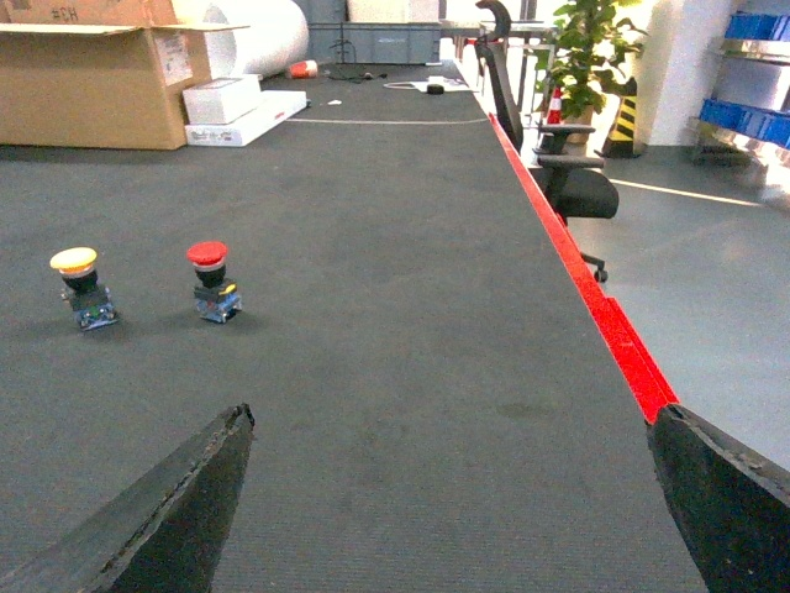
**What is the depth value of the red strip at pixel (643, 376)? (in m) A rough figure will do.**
0.46 m

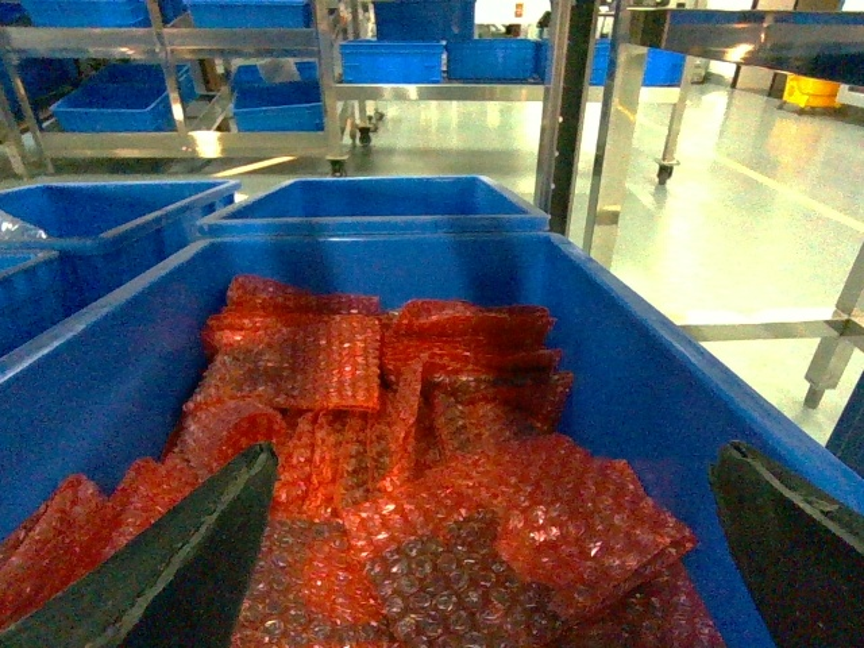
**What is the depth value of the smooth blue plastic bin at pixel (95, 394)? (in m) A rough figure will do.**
0.31 m

